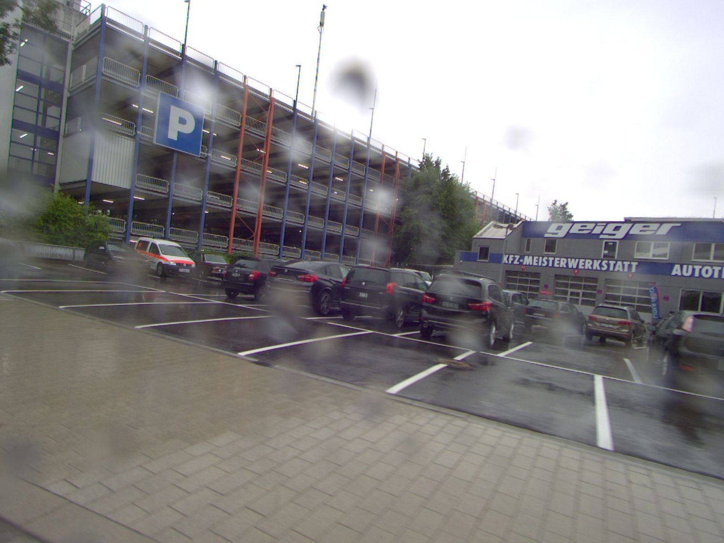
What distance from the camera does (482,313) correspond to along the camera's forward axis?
412 inches

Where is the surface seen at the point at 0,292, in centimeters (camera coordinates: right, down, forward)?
(-854, 47, 1013)

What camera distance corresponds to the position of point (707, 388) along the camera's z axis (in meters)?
9.16

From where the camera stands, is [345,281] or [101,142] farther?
[101,142]

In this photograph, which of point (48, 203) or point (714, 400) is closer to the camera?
point (714, 400)

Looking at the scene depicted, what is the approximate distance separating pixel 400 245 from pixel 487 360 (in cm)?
4003

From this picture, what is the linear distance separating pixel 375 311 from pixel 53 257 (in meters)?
18.8

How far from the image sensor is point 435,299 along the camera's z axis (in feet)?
35.6

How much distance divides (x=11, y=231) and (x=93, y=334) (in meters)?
18.8

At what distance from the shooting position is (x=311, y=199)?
43.6 metres

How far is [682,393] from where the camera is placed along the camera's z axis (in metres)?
8.24

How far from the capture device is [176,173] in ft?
115

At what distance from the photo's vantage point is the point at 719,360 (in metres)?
8.59

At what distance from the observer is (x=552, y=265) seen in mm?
41134

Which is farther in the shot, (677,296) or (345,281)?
(677,296)

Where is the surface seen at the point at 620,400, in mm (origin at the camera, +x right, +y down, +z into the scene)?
(3856, 1862, 6827)

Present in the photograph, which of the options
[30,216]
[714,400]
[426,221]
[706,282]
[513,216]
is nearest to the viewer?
[714,400]

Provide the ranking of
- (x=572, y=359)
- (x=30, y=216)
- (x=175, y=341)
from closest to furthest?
(x=175, y=341) → (x=572, y=359) → (x=30, y=216)

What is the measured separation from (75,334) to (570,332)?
21309 millimetres

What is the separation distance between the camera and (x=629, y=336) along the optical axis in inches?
741

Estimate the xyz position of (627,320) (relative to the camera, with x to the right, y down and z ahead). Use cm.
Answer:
(1095, 196, 1897)

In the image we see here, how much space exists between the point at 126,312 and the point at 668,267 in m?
38.8

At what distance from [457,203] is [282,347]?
48.0 metres
